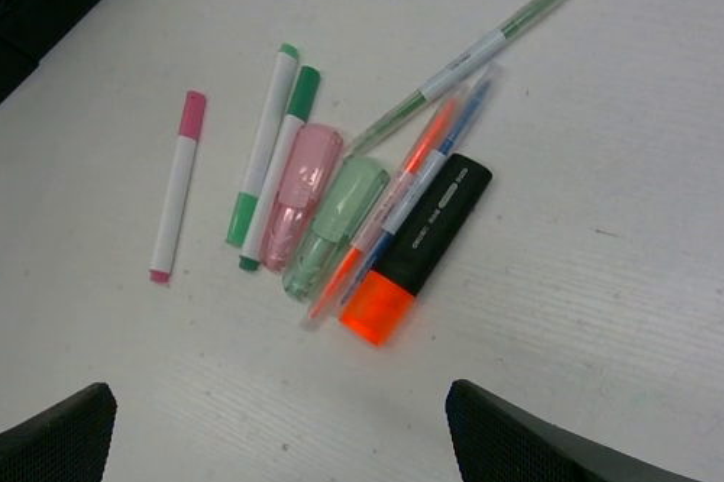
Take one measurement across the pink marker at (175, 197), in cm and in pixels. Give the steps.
True size: about 12.3 cm
Opposite edges: (157, 283), (198, 91)
Apparent size = sqrt((198 - 157)^2 + (283 - 91)^2) = 196 px
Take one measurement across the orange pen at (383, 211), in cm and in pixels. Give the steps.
True size: about 14.7 cm
Opposite edges: (312, 321), (464, 86)
Apparent size = sqrt((464 - 312)^2 + (321 - 86)^2) = 280 px
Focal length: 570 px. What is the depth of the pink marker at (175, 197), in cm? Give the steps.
Distance = focal length * true size / apparent size = 570 * 12.3 / 196 = 35.8 cm
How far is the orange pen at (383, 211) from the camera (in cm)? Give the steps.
Distance = focal length * true size / apparent size = 570 * 14.7 / 280 = 29.9 cm
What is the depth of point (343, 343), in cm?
30.8
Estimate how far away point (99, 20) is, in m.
0.40
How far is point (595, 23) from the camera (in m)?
0.28
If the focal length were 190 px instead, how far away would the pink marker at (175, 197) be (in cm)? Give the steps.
Distance = focal length * true size / apparent size = 190 * 12.3 / 196 = 11.9 cm
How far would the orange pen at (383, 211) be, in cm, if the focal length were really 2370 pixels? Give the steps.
Distance = focal length * true size / apparent size = 2370 * 14.7 / 280 = 124.4 cm
